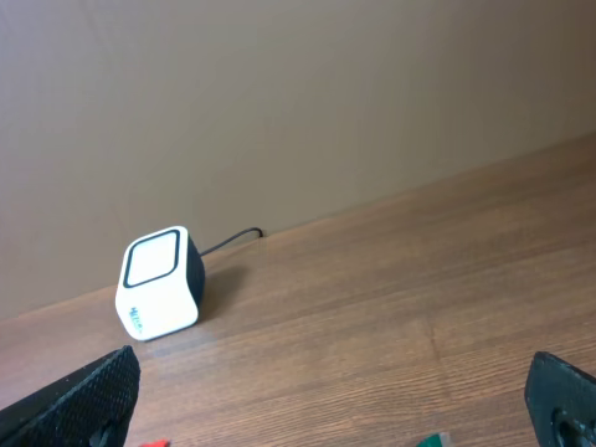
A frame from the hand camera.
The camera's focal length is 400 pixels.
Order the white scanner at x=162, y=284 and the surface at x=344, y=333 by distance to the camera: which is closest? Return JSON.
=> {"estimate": "surface at x=344, y=333"}
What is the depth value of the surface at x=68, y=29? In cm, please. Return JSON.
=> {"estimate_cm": 52.8}
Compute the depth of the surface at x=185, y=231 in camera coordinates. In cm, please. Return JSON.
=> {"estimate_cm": 54.3}
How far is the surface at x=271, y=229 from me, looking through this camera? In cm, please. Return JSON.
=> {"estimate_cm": 64.6}
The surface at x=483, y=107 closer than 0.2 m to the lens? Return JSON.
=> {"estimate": false}
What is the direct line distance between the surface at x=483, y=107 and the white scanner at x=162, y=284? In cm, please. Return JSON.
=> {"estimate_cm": 49.0}
